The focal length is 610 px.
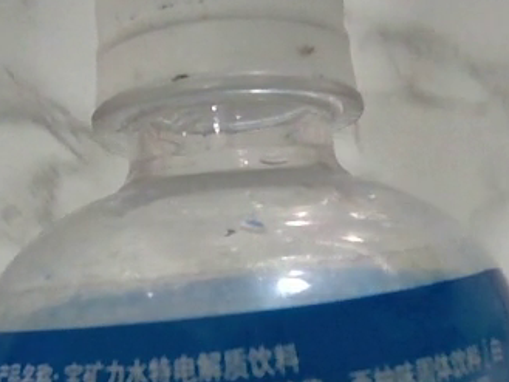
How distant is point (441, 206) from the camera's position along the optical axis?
0.619ft

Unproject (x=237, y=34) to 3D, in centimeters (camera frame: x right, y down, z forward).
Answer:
(-0.2, -1.9, 7.6)

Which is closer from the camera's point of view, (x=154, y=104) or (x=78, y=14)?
(x=154, y=104)

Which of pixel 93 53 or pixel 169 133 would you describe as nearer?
pixel 169 133

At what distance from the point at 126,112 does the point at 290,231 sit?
2.9cm

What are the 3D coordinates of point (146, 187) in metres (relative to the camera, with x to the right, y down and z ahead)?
(-0.013, 0.000, 0.073)

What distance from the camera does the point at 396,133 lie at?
19.3 centimetres

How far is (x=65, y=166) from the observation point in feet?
0.528

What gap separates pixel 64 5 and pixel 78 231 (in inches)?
4.95

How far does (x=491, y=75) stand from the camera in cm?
21.1

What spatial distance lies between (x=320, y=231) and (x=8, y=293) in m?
0.034

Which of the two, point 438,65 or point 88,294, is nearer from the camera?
point 88,294

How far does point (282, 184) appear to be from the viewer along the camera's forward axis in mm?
70

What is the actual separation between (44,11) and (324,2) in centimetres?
11.6

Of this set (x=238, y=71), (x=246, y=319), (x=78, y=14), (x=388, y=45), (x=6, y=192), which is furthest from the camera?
(x=388, y=45)

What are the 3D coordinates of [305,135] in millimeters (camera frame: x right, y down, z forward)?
(6, -7, 77)

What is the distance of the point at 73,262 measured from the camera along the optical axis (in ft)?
0.207

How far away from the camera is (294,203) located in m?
0.067

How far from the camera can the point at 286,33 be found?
0.254ft

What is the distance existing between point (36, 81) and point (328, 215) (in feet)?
0.410

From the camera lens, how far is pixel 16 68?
0.544 feet

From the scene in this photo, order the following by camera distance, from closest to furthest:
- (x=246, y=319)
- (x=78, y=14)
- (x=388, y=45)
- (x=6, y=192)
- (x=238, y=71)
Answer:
1. (x=246, y=319)
2. (x=238, y=71)
3. (x=6, y=192)
4. (x=78, y=14)
5. (x=388, y=45)

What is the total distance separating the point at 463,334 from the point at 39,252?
0.151ft
